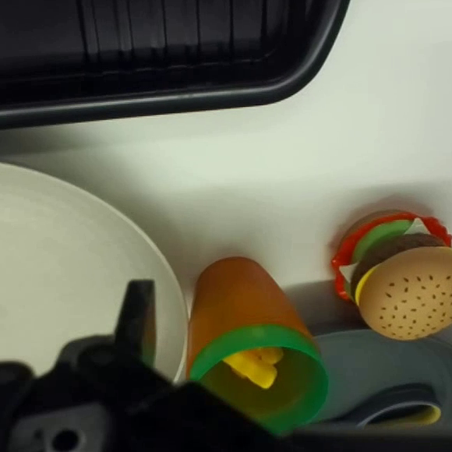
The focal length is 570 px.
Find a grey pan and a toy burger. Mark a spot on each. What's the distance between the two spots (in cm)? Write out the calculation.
Grey pan: pixel (375, 363), depth ≈ 43.3 cm
Toy burger: pixel (402, 272), depth ≈ 32.8 cm
Difference in the image plane ≈ 8.0 cm
Depth difference = 43.3 - 32.8 = 10.5 cm
Total distance = √(difference in the image plane² + depth difference²) = √(8.0² + 10.5²) = 13.2 cm
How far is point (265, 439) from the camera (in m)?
0.09
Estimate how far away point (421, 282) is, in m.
0.33
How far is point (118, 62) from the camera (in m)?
0.30
